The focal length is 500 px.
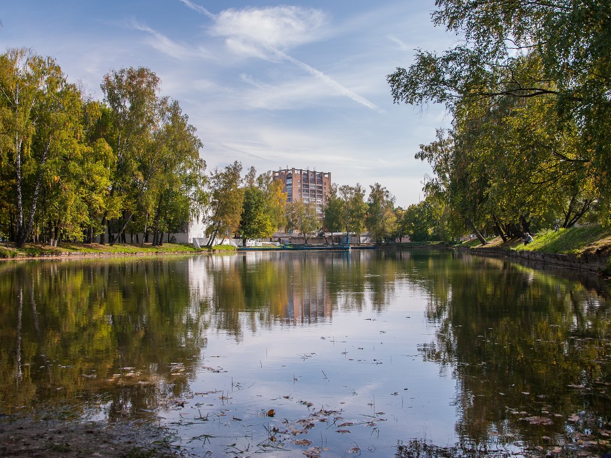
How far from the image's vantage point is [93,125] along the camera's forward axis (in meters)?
50.3

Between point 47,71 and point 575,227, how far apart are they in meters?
41.6

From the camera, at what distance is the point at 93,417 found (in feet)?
16.9

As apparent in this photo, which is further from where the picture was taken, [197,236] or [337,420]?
[197,236]

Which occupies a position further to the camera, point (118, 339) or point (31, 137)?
point (31, 137)

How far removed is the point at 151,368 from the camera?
719cm

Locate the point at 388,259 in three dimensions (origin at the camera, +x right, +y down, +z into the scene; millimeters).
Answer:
(8234, 3012, 49282)

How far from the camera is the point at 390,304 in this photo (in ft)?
48.3

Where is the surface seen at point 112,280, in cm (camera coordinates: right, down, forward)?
(-851, 228, 2158)

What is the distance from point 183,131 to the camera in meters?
56.1

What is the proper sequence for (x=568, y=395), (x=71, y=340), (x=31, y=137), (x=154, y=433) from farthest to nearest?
(x=31, y=137), (x=71, y=340), (x=568, y=395), (x=154, y=433)

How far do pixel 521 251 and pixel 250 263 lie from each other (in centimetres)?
2241

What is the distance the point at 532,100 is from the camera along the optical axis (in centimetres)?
2058

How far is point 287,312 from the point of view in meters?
13.1

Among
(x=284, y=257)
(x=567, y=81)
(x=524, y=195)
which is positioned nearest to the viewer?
(x=567, y=81)

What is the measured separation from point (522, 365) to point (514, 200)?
52.4 ft

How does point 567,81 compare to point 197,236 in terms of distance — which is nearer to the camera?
point 567,81

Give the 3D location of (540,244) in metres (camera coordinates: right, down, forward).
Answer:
(18.10, 1.19, 38.63)

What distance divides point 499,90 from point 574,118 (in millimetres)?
5010

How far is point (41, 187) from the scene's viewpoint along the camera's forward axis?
4294 centimetres

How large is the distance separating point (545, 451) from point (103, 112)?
54.7m

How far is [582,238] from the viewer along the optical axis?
30.2m

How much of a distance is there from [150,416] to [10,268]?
27.5 meters
